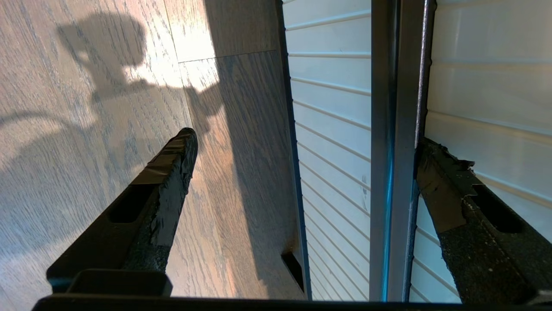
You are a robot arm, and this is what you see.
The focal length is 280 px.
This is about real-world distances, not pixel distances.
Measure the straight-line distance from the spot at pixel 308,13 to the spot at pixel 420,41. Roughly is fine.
0.11 m

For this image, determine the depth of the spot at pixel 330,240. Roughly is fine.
0.26 m

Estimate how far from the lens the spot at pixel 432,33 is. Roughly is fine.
0.11 m

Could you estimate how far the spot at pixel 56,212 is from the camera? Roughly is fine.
0.33 m

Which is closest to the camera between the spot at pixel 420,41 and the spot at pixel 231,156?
The spot at pixel 420,41

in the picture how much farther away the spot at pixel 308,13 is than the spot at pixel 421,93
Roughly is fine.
0.08 m

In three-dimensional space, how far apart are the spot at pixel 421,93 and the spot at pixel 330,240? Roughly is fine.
0.18 m

